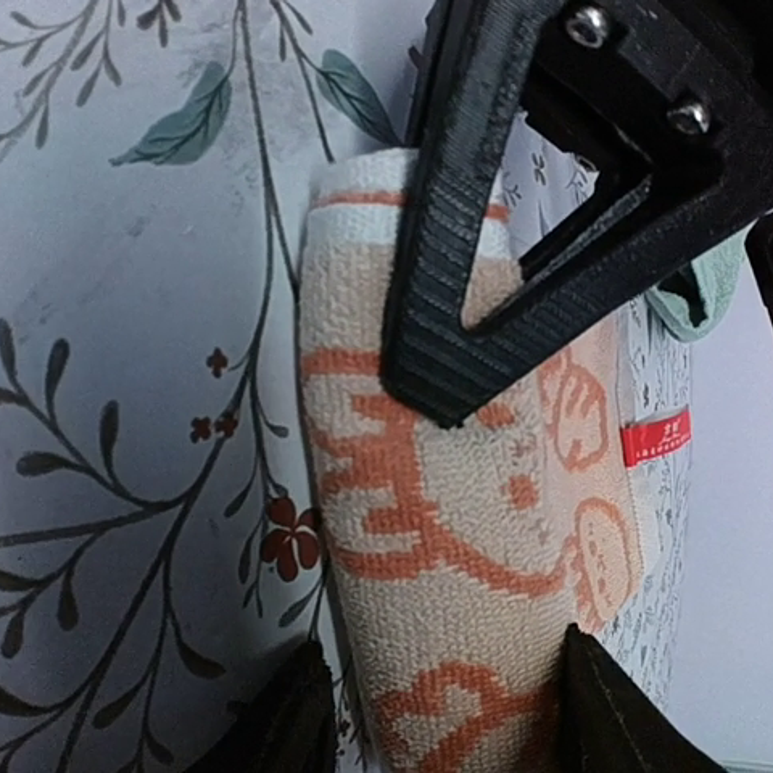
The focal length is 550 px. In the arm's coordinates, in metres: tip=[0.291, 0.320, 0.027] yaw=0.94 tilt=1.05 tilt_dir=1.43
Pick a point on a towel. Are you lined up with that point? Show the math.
Towel: pixel (480, 535)
Where the gripper would land if lowered straight down: (446, 663)
Error right in the picture ≈ -0.003 m
Error up in the picture ≈ 0.028 m
Picture right, in the arm's axes = (cos(yaw), sin(yaw)) = (cos(0.94), sin(0.94)) = (0.590, 0.808)
Picture up, in the arm's axes = (-sin(yaw), cos(yaw)) = (-0.808, 0.590)
Move = error right × picture right + error up × picture up = -0.003 × (0.590, 0.808) + 0.028 × (-0.808, 0.590) = (-0.024, 0.014) m
Goal = tip + move = (0.291, 0.320) + (-0.024, 0.014) = (0.267, 0.334) m
Length of the move = √((-0.024)² + 0.014²) = 0.028 m
Lined up (within 0.02 m)? 0.028 ≥ 0.02, so no
